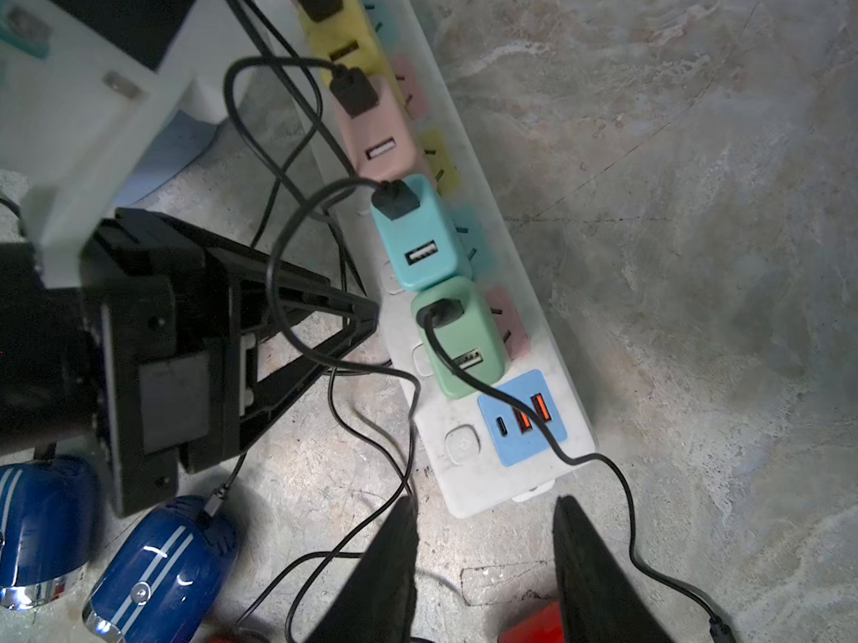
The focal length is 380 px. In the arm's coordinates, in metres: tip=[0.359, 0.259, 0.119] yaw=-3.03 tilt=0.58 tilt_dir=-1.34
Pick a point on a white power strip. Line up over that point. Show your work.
White power strip: at (477, 481)
Going straight down, the gripper lands at: (493, 439)
Error right in the image ≈ -0.007 m
Error up in the image ≈ -0.019 m
Image right, in the arm's axes = (cos(yaw), sin(yaw)) = (cos(-3.03), sin(-3.03)) = (-0.994, -0.111)
Image up, in the arm's axes = (-sin(yaw), cos(yaw)) = (0.111, -0.994)
Move = error right × image right + error up × image up = -0.007 × (-0.994, -0.111) + (-0.019) × (0.111, -0.994) = (0.005, 0.020) m
Goal = tip + move = (0.359, 0.259) + (0.005, 0.020) = (0.364, 0.279) m
Length of the move = √(0.005² + 0.020²) = 0.021 m
Lined up before moving (within 0.02 m)? 0.021 ≥ 0.02, so no
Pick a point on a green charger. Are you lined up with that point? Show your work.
Green charger: at (466, 330)
Going straight down, the gripper lands at: (493, 439)
Error right in the image ≈ -0.009 m
Error up in the image ≈ 0.045 m
Image right, in the arm's axes = (cos(yaw), sin(yaw)) = (cos(-3.03), sin(-3.03)) = (-0.994, -0.111)
Image up, in the arm's axes = (-sin(yaw), cos(yaw)) = (0.111, -0.994)
Move = error right × image right + error up × image up = -0.009 × (-0.994, -0.111) + 0.045 × (0.111, -0.994) = (0.014, -0.044) m
Goal = tip + move = (0.359, 0.259) + (0.014, -0.044) = (0.373, 0.215) m
Length of the move = √(0.014² + (-0.044)²) = 0.046 m
Lined up (within 0.02 m)? 0.046 ≥ 0.02, so no
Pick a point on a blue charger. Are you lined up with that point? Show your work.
Blue charger: at (421, 243)
Going straight down, the gripper lands at: (493, 439)
Error right in the image ≈ -0.026 m
Error up in the image ≈ 0.077 m
Image right, in the arm's axes = (cos(yaw), sin(yaw)) = (cos(-3.03), sin(-3.03)) = (-0.994, -0.111)
Image up, in the arm's axes = (-sin(yaw), cos(yaw)) = (0.111, -0.994)
Move = error right × image right + error up × image up = -0.026 × (-0.994, -0.111) + 0.077 × (0.111, -0.994) = (0.034, -0.074) m
Goal = tip + move = (0.359, 0.259) + (0.034, -0.074) = (0.393, 0.185) m
Length of the move = √(0.034² + (-0.074)²) = 0.081 m
Lined up (within 0.02 m)? 0.081 ≥ 0.02, so no
